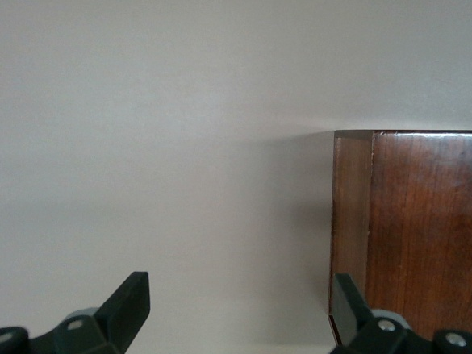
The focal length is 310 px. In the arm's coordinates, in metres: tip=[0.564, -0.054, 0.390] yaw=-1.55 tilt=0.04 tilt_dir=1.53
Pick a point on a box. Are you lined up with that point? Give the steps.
Box: pixel (427, 232)
Going straight down, the gripper lands at: (264, 186)
Offset right in the picture: about 0.186 m
Offset up in the picture: about -0.026 m
Picture right, in the arm's axes = (cos(yaw), sin(yaw)) = (cos(-1.55), sin(-1.55)) = (0.021, -1.000)
Picture up, in the arm's axes = (-sin(yaw), cos(yaw)) = (1.000, 0.021)
Move = offset right * picture right + offset up * picture up = 0.186 * (0.021, -1.000) + (-0.026) * (1.000, 0.021) = (-0.022, -0.187) m
Goal = tip + move = (0.564, -0.054) + (-0.022, -0.187) = (0.542, -0.241) m
Distance to move = sqrt((-0.022)^2 + (-0.187)^2) = 0.188 m
Lined up (within 0.02 m)? 0.188 >= 0.02, so no
